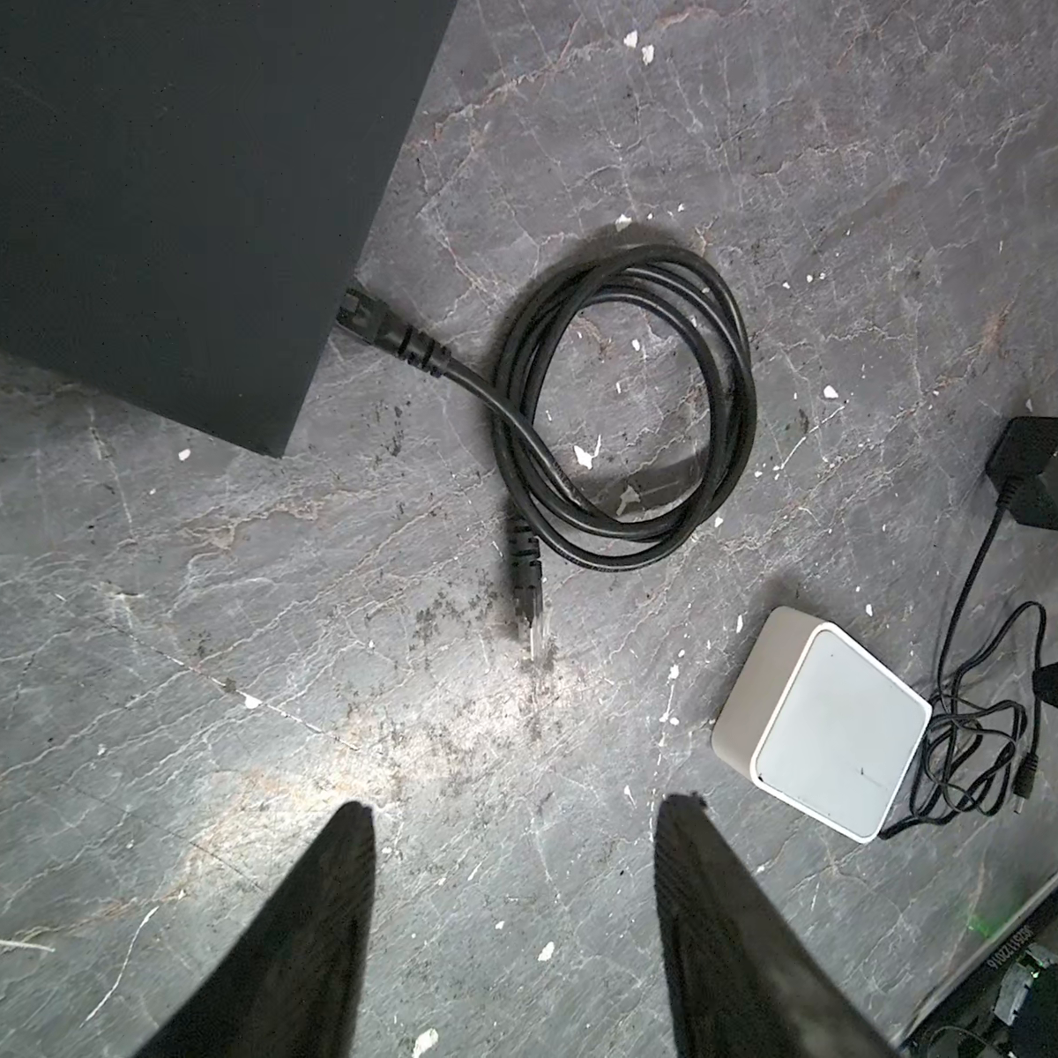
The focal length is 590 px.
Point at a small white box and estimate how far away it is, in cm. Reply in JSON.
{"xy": [820, 721], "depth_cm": 25.0}
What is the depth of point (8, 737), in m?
0.149
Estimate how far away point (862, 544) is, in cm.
28.0
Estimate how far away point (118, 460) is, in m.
0.151
